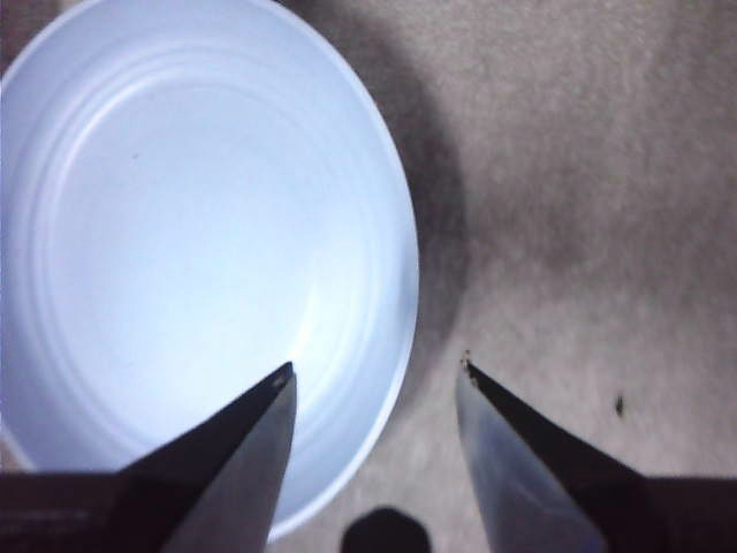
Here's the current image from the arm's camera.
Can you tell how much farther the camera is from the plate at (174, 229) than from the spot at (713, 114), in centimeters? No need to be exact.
6
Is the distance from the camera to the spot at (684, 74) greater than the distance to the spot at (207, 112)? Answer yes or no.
No.
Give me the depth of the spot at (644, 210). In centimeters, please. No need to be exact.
15
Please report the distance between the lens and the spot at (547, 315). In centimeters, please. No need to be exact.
17
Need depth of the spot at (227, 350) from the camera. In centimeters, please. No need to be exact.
20
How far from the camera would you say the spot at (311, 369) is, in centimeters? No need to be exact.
19
